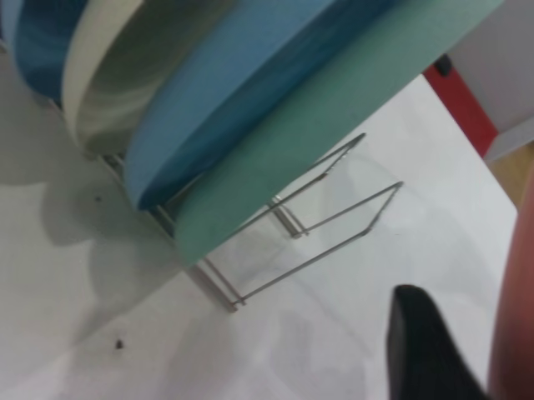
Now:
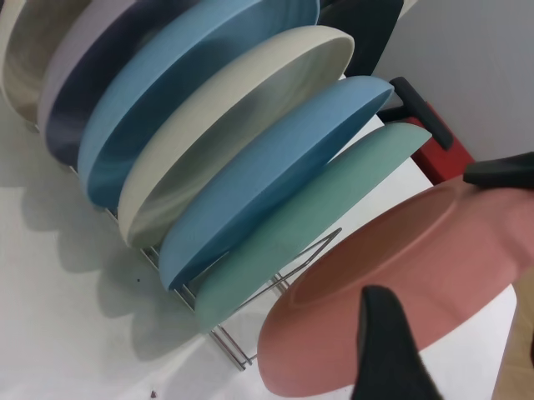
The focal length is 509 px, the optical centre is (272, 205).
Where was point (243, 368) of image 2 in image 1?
[234, 309]
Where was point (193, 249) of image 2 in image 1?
[171, 151]
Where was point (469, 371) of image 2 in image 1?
[480, 309]
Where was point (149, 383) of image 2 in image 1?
[113, 330]
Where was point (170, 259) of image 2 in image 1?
[137, 166]
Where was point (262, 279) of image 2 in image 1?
[271, 195]
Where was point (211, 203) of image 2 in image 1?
[197, 80]
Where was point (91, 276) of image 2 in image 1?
[32, 191]
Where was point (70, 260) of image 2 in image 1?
[2, 168]
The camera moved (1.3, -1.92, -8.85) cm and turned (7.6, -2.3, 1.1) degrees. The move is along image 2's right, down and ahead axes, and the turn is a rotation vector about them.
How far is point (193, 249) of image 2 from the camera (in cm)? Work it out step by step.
Match in image 1: (171, 151)
Lens distortion: small
Without the rotation = (171, 151) rotated by (-7.6, 2.3, -1.1) degrees = (192, 221)
Shift in y = 221 - 249 = -28 px
Pixels from centre = 221 - 205 = 16 px
Depth = (focal length * move down - pixels from centre * move ahead) / shift = (509 * (-1.92) - 16 * (-8.85)) / (-28) = (-977.28 - (-141.6)) / (-28) = -835.68 / (-28) = 29.8 cm
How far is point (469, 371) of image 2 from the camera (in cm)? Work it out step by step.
Match in image 1: (480, 309)
Lens distortion: small
Without the rotation = (480, 309) rotated by (-7.6, 2.3, -1.1) degrees = (515, 380)
Shift in x = 515 - 469 = 46 px
Pixels from centre = 515 - 272 = 243 px
Depth = (focal length * move right - pixels from centre * move ahead) / shift = (509 * 1.3 - 243 * (-8.85)) / 46 = (661.7 - (-2150.55)) / 46 = 2812.25 / 46 = 61.1 cm
